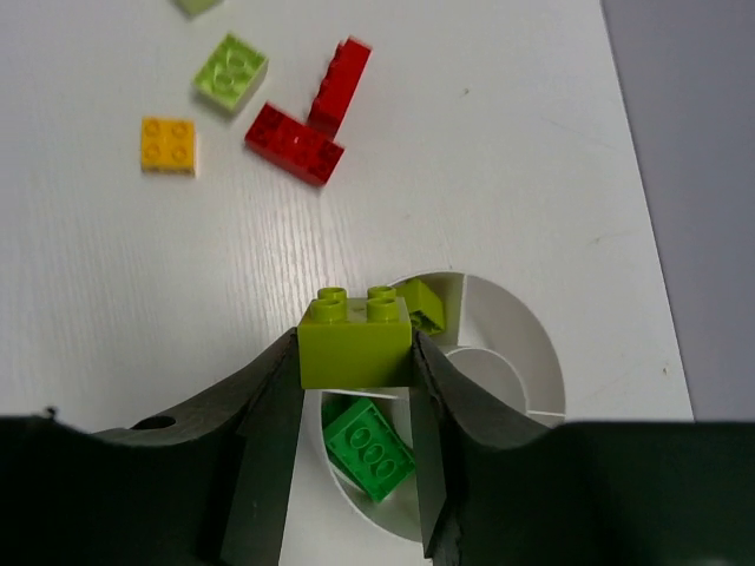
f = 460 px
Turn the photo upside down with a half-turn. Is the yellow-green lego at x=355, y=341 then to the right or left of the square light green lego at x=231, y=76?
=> left
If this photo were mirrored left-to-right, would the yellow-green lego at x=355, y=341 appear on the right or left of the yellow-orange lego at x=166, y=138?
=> left
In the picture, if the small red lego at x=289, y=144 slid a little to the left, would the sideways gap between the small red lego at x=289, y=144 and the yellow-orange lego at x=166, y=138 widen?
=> no
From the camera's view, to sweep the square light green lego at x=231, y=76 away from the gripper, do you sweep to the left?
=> yes
